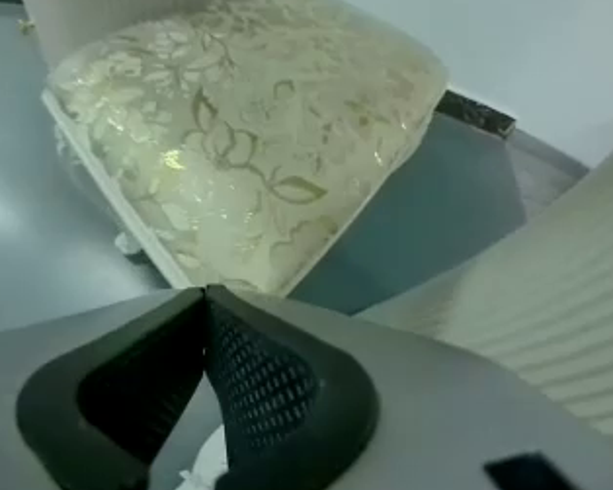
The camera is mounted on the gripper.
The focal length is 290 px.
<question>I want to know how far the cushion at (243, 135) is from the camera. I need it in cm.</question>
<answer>Approx. 17.3 cm.</answer>
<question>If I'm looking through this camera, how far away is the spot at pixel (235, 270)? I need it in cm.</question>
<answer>Approx. 15.0 cm.</answer>
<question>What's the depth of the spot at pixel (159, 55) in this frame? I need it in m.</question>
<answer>Approx. 0.178 m.</answer>
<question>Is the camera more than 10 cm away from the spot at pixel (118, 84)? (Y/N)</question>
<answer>Y.</answer>
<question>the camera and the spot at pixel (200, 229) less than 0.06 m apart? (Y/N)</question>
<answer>N.</answer>
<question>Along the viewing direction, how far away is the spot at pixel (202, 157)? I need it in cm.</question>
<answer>Approx. 16.1 cm.</answer>
